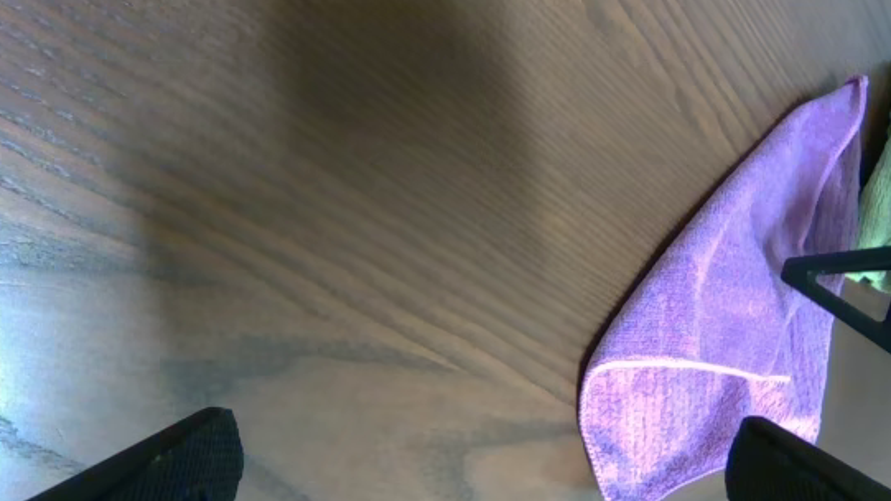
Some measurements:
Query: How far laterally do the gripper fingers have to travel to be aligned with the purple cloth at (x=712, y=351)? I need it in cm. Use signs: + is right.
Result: 14.4
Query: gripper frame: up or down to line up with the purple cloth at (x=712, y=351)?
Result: down
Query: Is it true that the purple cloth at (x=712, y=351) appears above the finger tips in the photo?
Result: yes
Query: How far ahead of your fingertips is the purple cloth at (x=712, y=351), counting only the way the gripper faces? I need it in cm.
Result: 19.9
